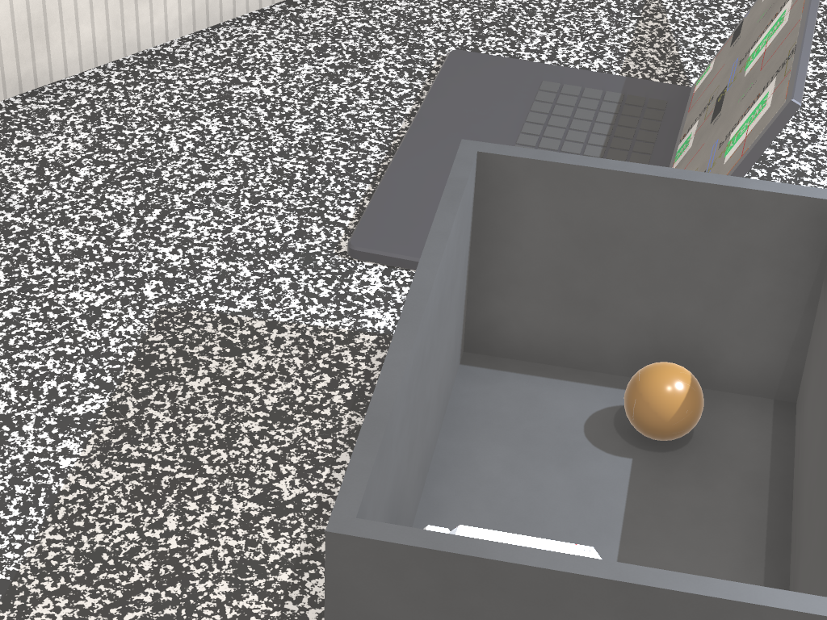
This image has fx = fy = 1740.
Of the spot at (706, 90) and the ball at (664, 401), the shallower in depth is the ball at (664, 401).
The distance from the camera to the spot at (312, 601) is 104.2cm.
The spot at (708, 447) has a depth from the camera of 116.4cm.
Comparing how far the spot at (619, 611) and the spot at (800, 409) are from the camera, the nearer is the spot at (619, 611).
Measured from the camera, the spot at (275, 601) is 104.2cm away.
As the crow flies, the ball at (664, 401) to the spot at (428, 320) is 20.0cm.
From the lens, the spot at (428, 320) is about 102.0cm away.
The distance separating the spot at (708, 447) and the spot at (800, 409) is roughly 6.7cm.
